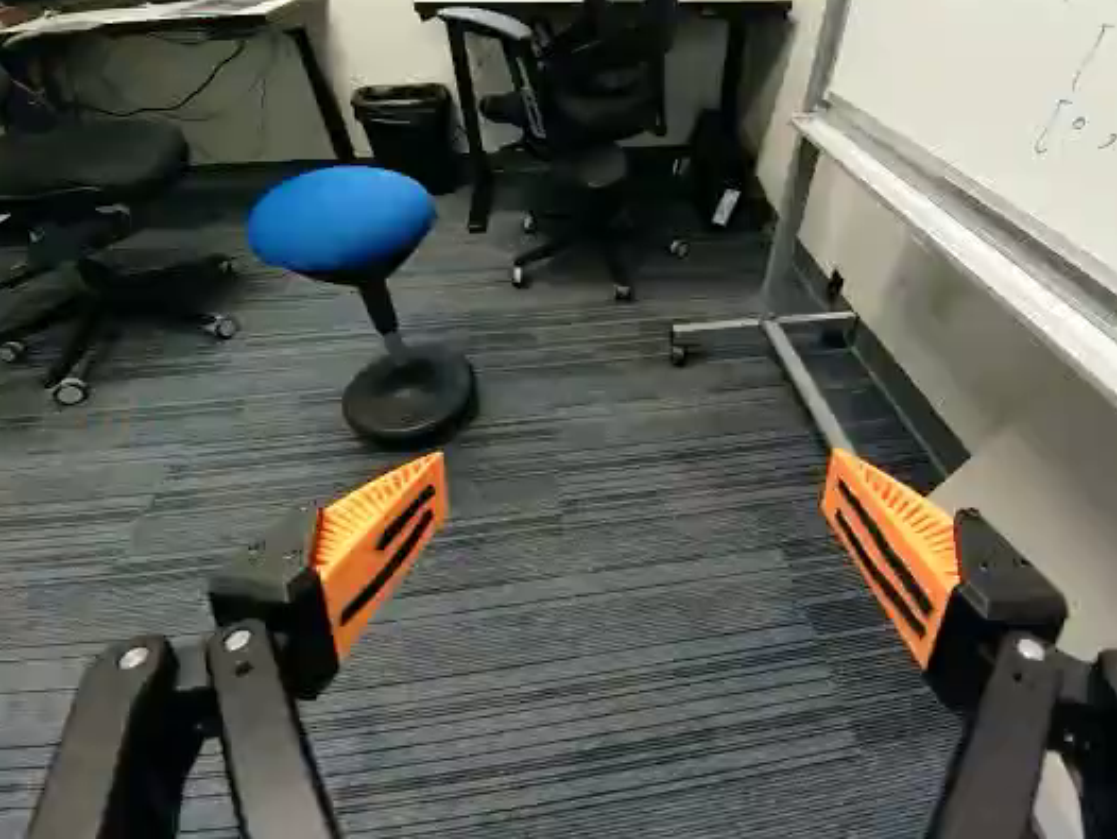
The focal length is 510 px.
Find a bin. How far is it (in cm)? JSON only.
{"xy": [408, 139], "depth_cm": 207.7}
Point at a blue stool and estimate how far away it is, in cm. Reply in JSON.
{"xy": [340, 221], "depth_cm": 87.3}
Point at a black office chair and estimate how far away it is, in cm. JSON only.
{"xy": [616, 22], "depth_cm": 127.0}
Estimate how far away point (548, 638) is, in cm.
91.9
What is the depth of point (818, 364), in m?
1.467
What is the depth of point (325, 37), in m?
2.007
